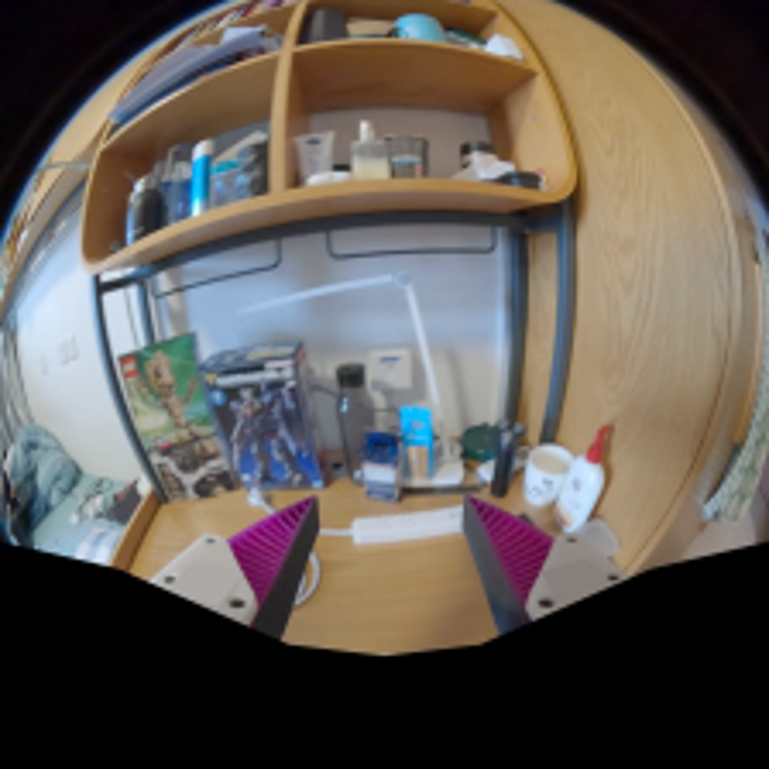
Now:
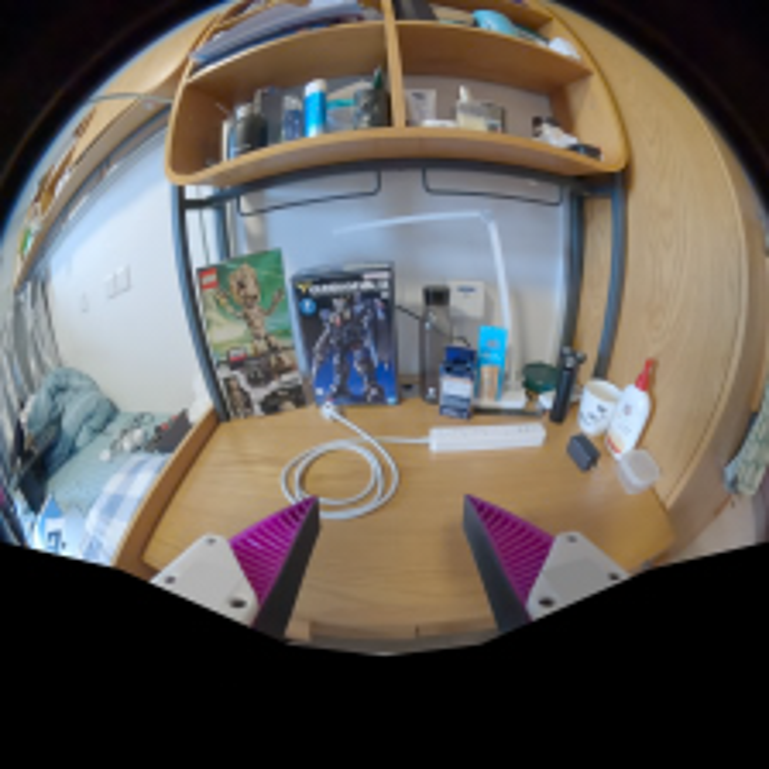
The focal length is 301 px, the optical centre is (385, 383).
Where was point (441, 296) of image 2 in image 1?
[355, 378]
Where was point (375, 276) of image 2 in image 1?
[279, 365]
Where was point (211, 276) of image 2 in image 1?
[130, 364]
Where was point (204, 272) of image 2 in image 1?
[124, 361]
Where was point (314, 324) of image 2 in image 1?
[227, 415]
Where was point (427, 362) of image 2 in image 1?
[349, 444]
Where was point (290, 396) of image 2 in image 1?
[219, 481]
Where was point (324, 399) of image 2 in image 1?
[251, 485]
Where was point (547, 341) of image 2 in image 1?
[490, 401]
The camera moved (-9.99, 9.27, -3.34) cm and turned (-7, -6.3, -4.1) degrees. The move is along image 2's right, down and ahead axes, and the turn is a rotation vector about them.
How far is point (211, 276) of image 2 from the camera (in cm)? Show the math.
Same point in image 1: (130, 364)
Lens distortion: too large to triangulate
Depth ~ 51.8 cm
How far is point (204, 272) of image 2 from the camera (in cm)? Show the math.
Same point in image 1: (124, 361)
Lens distortion: too large to triangulate
Depth ~ 51.0 cm
